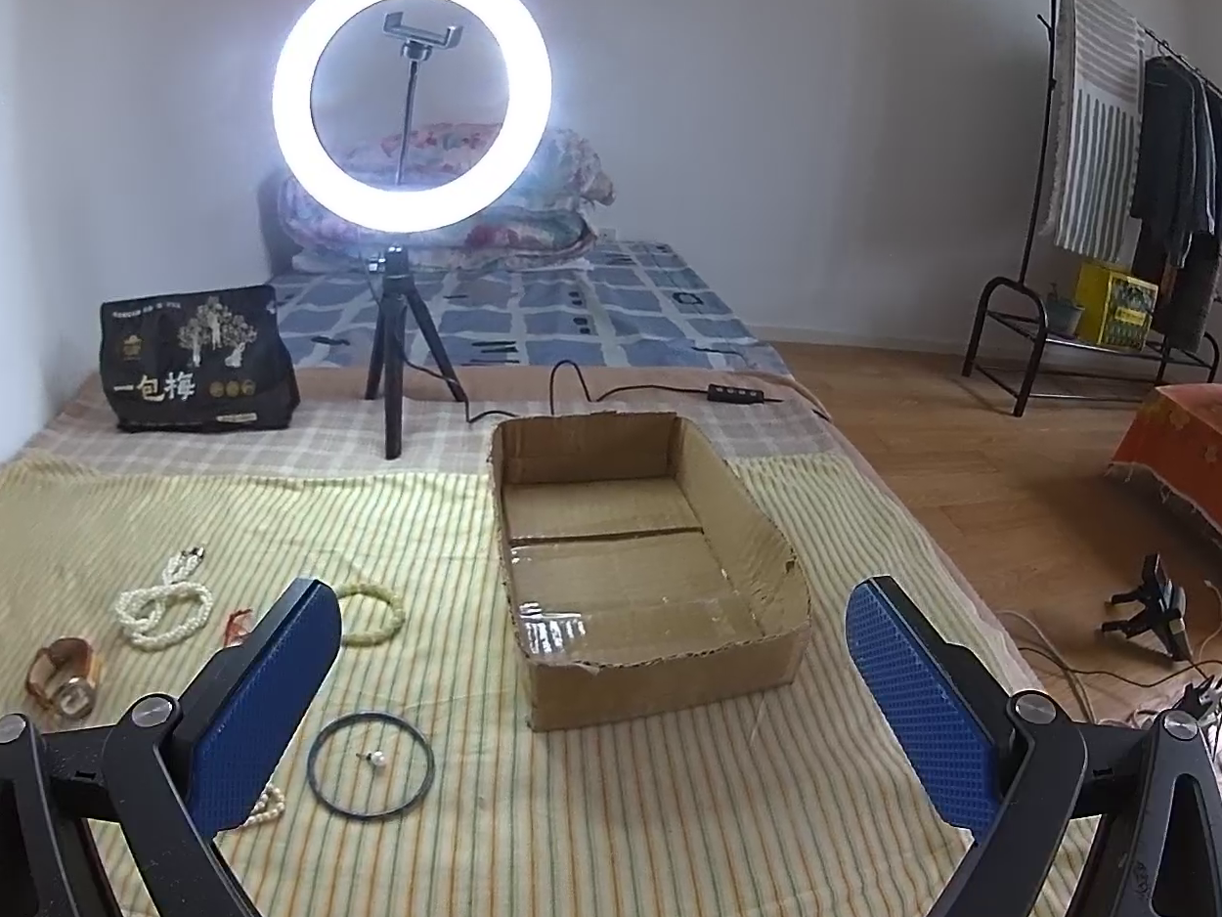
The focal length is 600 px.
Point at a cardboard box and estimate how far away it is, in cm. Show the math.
Position in the image: (657, 592)
Edges: (505, 580), (779, 531)
Size in the image = √((779 − 505)² + (580 − 531)²) = 278 px
True size ≈ 19.2 cm
Distance = focal length × true size ÷ size in the image = 600 × 19.2 ÷ 278 = 41.4 cm
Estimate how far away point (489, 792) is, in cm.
26.3
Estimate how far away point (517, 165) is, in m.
0.51
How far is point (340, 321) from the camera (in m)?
0.94
